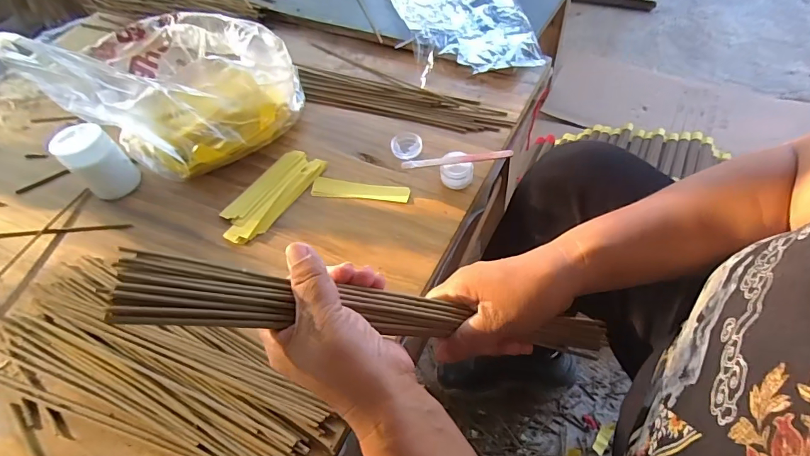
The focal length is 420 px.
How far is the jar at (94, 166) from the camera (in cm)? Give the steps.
Endpoints: (63, 128), (129, 195)
True size ≈ 10.6 cm
Size in the image = √((129 − 63)² + (195 − 128)²) = 94 px
Depth = focal length × true size ÷ size in the image = 420 × 10.6 ÷ 94 = 47.4 cm
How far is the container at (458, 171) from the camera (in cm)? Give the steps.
Endpoints: (456, 151), (456, 190)
True size ≈ 4.4 cm
Size in the image = 190 − 151 = 39 px
Depth = focal length × true size ÷ size in the image = 420 × 4.4 ÷ 39 = 47.4 cm
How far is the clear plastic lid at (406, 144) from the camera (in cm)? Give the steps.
Endpoints: (390, 146), (422, 146)
True size ≈ 4.0 cm
Size in the image = 422 − 390 = 32 px
Depth = focal length × true size ÷ size in the image = 420 × 4.0 ÷ 32 = 52.5 cm
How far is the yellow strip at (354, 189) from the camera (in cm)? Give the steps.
Endpoints: (311, 186), (410, 196)
True size ≈ 11.4 cm
Size in the image = √((410 − 311)² + (196 − 186)²) = 100 px
Depth = focal length × true size ÷ size in the image = 420 × 11.4 ÷ 100 = 47.9 cm
